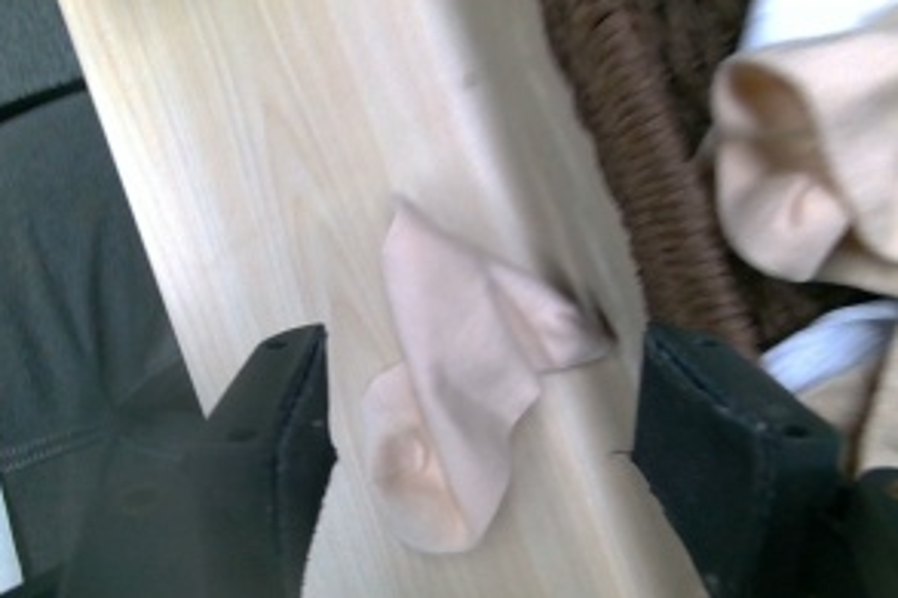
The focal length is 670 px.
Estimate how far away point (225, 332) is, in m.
0.277
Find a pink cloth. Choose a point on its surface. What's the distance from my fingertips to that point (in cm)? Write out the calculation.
Where the fingertips would meet: pixel (477, 372), depth ≈ 11.2 cm
Pink cloth: pixel (491, 329), depth ≈ 26.0 cm
Forward = object depth - fingertip depth = 26.0 - 11.2 = 14.8 cm
Right of the fingertips ≈ 1.7 cm
Down from the fingertips ≈ -0.8 cm
Distance = √(forward² + right² + down²) = √(14.8² + 1.7² + (-0.8)²) = 14.9 cm
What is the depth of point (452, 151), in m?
0.260
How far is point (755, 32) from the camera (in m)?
0.221
